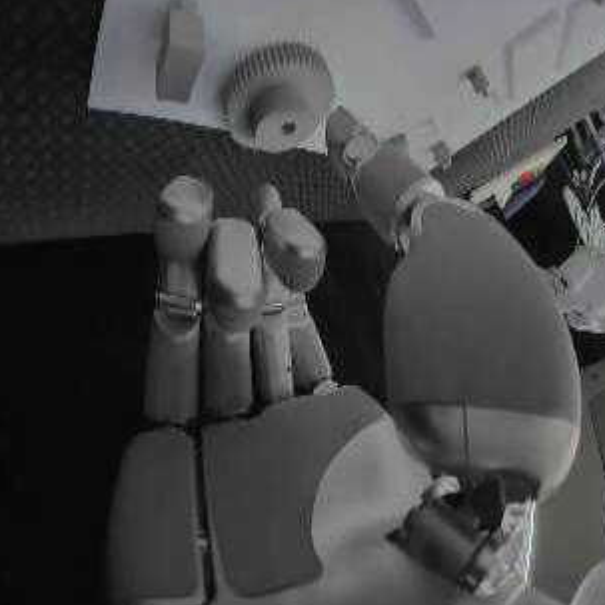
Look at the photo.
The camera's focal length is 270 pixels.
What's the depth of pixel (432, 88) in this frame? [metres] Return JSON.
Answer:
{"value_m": 0.160}
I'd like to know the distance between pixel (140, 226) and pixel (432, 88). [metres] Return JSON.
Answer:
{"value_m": 0.259}
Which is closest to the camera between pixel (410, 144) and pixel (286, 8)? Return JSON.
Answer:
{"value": "pixel (286, 8)"}
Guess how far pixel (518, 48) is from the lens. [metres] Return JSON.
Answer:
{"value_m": 0.117}
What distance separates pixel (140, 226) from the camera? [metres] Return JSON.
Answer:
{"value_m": 0.209}
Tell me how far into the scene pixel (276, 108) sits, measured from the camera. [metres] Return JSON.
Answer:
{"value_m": 0.111}
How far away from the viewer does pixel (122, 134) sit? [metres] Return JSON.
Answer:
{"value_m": 0.117}
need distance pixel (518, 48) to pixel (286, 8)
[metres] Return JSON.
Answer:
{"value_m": 0.180}
